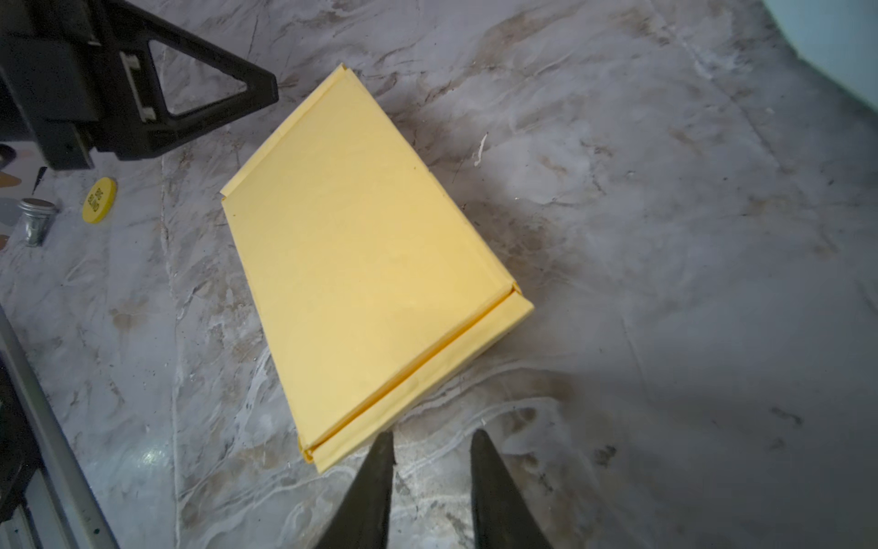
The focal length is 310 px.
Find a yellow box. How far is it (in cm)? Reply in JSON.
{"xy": [385, 292], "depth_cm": 12.4}
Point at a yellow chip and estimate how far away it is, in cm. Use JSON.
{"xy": [99, 202], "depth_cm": 33.2}
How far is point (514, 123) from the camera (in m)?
0.168
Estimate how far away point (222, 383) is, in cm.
20.5
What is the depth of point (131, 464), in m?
0.220
